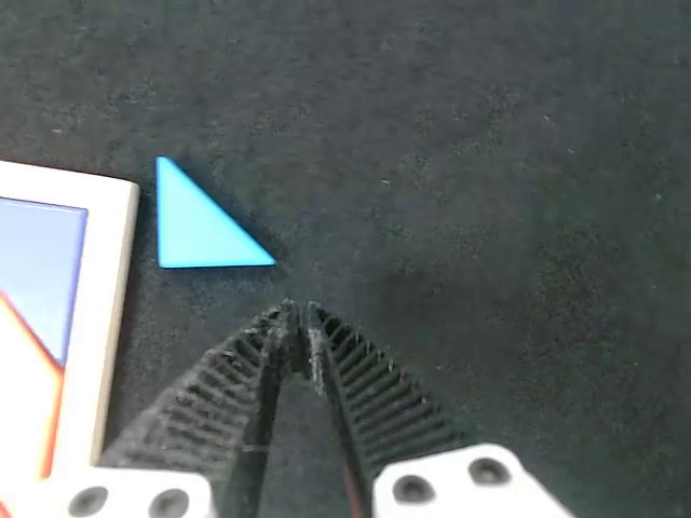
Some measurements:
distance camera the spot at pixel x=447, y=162 approximately 0.164 m
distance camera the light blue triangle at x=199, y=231 approximately 0.152 m
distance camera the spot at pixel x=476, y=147 approximately 0.165 m
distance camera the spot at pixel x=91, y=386 approximately 0.152 m
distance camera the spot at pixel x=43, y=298 approximately 0.151 m
